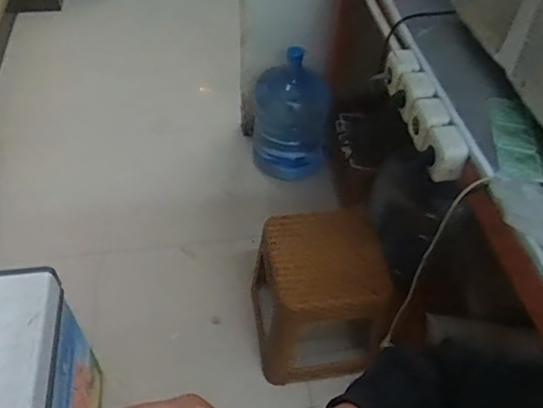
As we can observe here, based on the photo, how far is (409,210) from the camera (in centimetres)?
132.4

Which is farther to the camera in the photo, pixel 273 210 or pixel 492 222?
pixel 273 210

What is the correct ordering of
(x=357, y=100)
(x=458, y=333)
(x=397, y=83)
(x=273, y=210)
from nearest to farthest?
1. (x=397, y=83)
2. (x=458, y=333)
3. (x=357, y=100)
4. (x=273, y=210)

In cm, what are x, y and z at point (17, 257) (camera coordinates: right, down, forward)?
(-93.2, 19.5, 190.9)

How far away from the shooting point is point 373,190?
1478 millimetres

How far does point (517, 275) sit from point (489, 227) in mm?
80

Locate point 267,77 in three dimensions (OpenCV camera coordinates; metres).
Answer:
(-0.016, -0.442, 1.816)

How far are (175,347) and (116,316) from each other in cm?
20.7

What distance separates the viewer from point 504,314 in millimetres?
1445

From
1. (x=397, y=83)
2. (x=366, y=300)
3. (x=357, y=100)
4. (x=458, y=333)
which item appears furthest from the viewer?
(x=357, y=100)

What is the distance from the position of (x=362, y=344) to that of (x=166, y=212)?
3.025 feet

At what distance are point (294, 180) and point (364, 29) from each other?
28.61 inches

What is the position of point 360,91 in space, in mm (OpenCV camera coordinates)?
(257, -327, 1508)

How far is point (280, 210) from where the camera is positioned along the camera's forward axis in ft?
6.299

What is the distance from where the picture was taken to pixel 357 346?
1.413 meters

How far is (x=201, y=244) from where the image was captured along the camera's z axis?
1.942m

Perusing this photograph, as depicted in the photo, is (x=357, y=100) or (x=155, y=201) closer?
(x=357, y=100)

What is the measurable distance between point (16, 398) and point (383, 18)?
105.9cm

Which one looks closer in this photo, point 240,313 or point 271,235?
point 271,235

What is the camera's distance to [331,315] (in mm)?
1242

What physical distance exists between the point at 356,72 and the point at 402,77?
0.409 metres

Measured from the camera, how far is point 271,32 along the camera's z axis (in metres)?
2.083

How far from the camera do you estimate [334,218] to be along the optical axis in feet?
4.419
